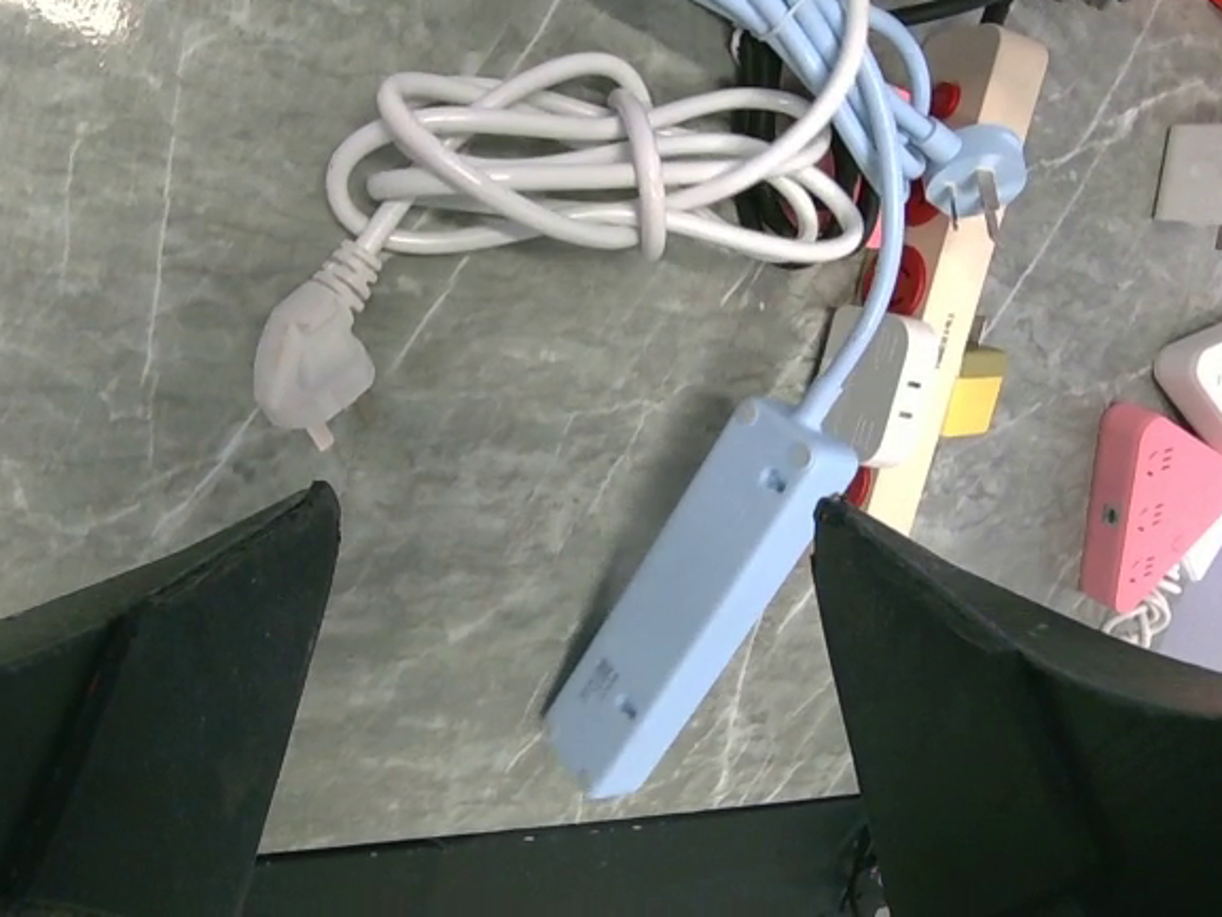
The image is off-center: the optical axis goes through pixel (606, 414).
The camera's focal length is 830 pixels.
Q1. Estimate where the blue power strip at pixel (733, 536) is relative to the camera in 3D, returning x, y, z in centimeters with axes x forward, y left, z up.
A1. (30.2, -4.6, -4.5)

